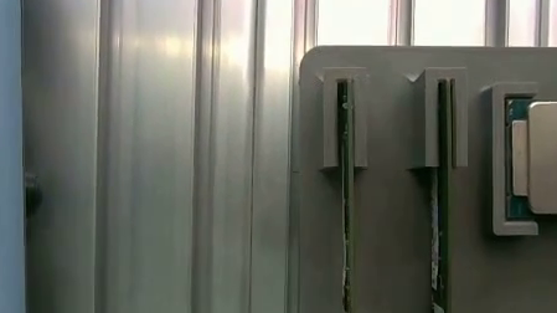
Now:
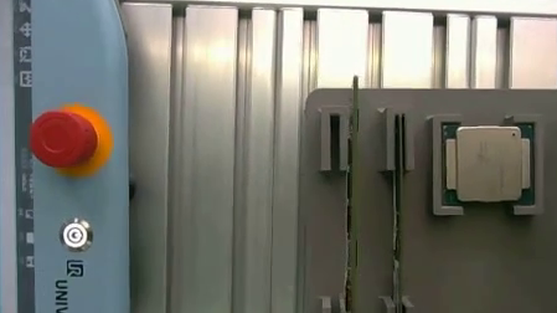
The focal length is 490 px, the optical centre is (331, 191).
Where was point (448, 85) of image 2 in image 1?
[508, 43]
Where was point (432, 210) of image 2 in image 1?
[491, 228]
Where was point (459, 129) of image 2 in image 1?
[532, 105]
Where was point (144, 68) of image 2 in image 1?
[61, 16]
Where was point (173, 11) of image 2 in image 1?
out of view
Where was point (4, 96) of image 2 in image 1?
out of view
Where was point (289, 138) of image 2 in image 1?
[276, 120]
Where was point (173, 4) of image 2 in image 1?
out of view
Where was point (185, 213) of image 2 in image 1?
[122, 229]
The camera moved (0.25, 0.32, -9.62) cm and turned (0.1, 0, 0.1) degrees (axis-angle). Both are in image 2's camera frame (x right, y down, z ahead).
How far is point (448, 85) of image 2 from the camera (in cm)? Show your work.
In image 1: (508, 43)
Lens distortion: small
Corrected for the turn = (508, 43) rotated by (-0.1, 0, -0.1) degrees = (508, 44)
Parallax in x = 508 − 448 = 60 px
Pixels from centre = 508 − 331 = 177 px
Depth = (focal length × move right − pixels from centre × move ahead) / parallax = (490 × 0.25 − 177 × (-9.62)) / 60 = (122.5 − (-1702.74)) / 60 = 1825.24 / 60 = 30.4 cm
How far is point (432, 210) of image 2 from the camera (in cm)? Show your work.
In image 1: (491, 228)
Lens distortion: small
Corrected for the turn = (491, 228) rotated by (-0.1, 0, -0.1) degrees = (491, 229)
Parallax in x = 491 − 432 = 59 px
Pixels from centre = 491 − 331 = 160 px
Depth = (focal length × move right − pixels from centre × move ahead) / parallax = (490 × 0.25 − 160 × (-9.62)) / 59 = (122.5 − (-1539.2)) / 59 = 1661.7 / 59 = 28.2 cm
